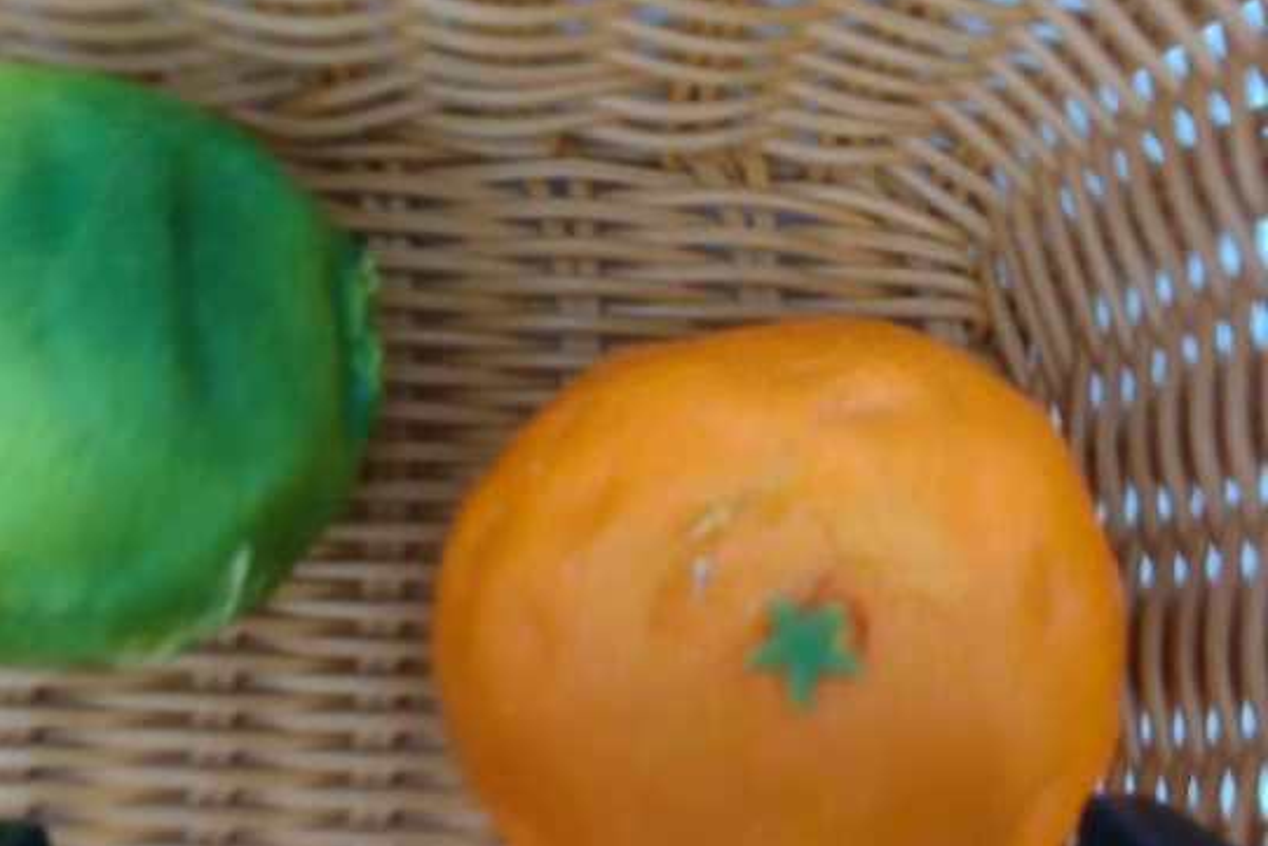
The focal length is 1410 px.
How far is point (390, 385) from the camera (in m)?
0.196
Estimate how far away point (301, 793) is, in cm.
19.4
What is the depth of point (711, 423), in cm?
14.9
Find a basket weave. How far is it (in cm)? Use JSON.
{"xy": [540, 162], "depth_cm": 19.6}
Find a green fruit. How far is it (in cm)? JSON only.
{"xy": [48, 362], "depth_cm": 13.4}
